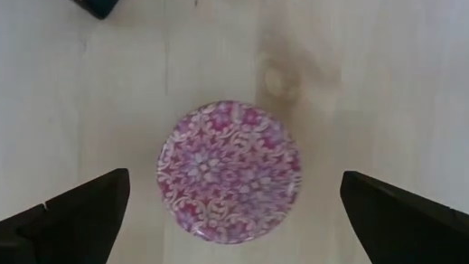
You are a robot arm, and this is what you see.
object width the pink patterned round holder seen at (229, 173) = 6.0 centimeters
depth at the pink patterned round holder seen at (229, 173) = 12.3 centimeters
